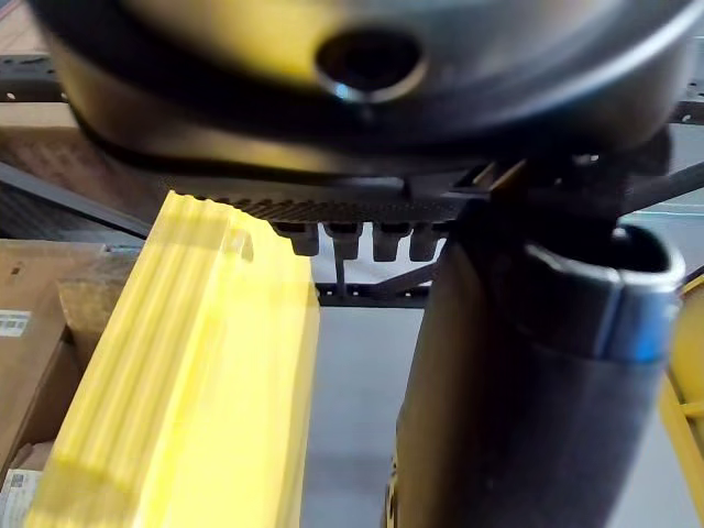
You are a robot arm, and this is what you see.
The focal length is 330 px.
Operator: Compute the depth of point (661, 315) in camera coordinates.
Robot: 4.5 centimetres
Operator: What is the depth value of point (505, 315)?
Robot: 5.1 centimetres
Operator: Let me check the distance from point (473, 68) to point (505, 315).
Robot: 3.5 centimetres
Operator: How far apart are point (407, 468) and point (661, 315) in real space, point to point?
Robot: 6.1 centimetres
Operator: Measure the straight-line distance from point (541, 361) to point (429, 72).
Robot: 4.3 centimetres
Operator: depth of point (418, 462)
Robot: 7.4 centimetres
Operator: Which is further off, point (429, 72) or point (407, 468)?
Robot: Point (407, 468)
